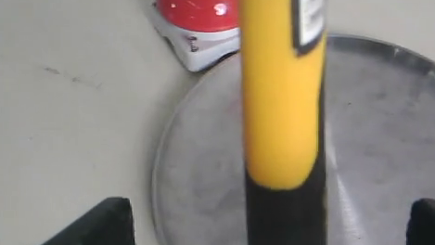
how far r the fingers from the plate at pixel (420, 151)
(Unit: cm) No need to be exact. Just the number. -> 27
